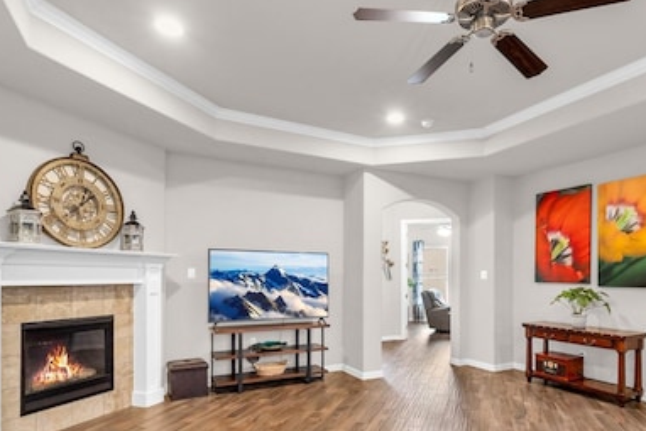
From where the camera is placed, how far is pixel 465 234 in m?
6.21

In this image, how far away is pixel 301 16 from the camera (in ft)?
10.1

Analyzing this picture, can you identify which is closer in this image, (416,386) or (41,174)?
(41,174)

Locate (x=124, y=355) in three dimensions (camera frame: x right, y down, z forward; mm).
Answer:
(-1862, 1371, 4452)

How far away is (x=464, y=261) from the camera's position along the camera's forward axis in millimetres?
6160

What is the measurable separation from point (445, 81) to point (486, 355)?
372cm

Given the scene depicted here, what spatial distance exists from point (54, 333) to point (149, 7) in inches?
106

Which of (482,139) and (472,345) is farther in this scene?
(472,345)

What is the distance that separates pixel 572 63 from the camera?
3404mm

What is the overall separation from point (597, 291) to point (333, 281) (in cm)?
320

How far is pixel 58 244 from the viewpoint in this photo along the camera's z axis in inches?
160

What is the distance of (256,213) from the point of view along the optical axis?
5645 mm

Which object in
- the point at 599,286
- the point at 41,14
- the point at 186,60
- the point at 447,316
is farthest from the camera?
the point at 447,316

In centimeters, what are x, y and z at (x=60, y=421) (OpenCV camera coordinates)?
(-211, 170, 380)

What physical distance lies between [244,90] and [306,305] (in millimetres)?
2657

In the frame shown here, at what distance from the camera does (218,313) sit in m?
5.20

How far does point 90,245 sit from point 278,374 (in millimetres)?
2313

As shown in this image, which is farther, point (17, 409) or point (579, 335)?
point (579, 335)

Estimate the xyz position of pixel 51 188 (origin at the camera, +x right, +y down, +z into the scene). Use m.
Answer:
(-2.17, -0.18, 4.04)

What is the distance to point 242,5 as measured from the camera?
3.05 metres

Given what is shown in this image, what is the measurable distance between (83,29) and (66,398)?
2852 mm

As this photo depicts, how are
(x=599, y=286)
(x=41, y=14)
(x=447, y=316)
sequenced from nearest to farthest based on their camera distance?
(x=41, y=14), (x=599, y=286), (x=447, y=316)

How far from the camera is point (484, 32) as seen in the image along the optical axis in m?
2.37
